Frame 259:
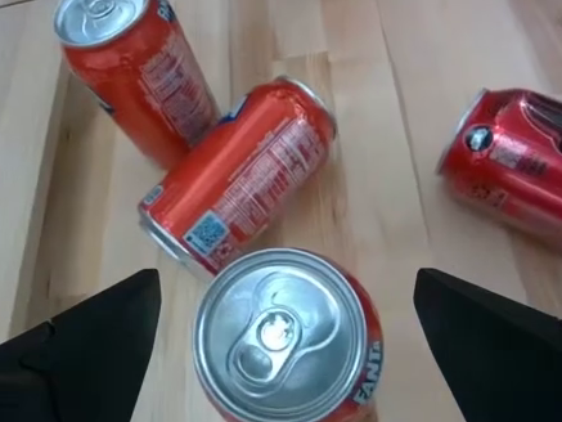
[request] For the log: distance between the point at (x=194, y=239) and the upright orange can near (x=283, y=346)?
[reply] About 99 mm
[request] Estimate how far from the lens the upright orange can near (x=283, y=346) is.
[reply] About 133 mm
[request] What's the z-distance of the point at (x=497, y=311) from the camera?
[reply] About 81 mm
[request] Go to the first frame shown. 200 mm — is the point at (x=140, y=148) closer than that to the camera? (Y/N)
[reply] N
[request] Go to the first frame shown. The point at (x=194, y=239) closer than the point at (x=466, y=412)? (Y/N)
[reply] N
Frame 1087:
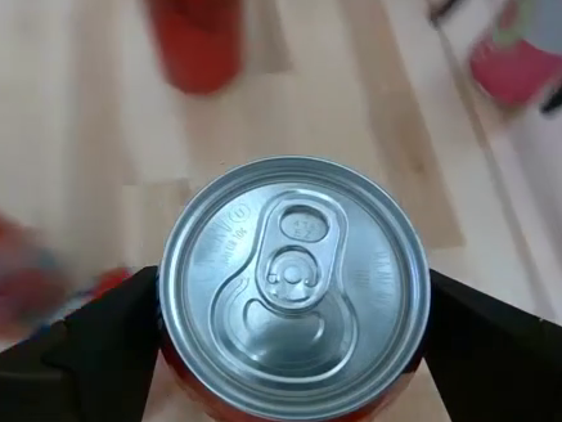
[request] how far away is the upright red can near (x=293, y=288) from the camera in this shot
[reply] About 88 mm
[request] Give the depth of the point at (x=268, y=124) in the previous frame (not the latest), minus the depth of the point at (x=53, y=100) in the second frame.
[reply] -71 mm
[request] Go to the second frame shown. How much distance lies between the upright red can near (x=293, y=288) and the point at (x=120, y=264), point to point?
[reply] About 201 mm
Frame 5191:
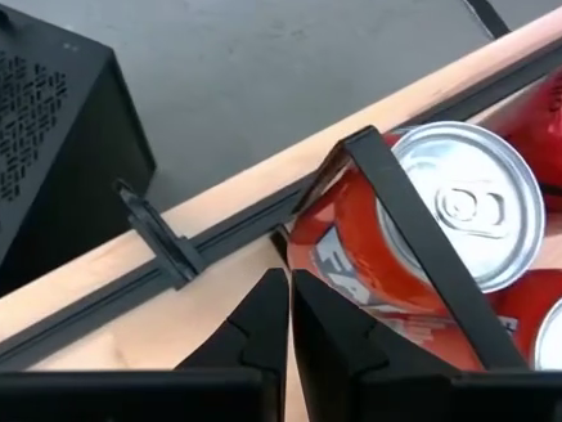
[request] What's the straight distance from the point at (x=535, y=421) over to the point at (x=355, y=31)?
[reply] About 1359 mm
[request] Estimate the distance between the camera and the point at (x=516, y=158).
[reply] About 133 mm
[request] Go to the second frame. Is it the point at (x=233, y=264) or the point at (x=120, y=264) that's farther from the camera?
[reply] The point at (x=120, y=264)
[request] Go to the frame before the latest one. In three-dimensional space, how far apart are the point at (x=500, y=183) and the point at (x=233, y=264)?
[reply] About 281 mm
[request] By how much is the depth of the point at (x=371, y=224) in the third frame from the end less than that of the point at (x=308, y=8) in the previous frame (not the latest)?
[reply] 109 mm
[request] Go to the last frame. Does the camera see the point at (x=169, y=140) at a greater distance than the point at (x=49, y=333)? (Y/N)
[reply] Y
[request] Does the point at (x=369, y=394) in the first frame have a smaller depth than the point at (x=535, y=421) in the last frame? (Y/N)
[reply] N
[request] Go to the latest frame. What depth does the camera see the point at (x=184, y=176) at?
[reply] About 1093 mm
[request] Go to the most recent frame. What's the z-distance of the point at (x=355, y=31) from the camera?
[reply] About 1263 mm
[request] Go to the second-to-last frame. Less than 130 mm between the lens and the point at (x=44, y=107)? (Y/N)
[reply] N
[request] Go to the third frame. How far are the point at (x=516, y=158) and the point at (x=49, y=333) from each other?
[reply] About 249 mm
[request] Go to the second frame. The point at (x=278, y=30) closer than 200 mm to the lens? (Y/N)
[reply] N
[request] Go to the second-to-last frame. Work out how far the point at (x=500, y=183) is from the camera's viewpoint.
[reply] About 313 mm
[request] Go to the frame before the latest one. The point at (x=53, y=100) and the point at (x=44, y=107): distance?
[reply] About 8 mm
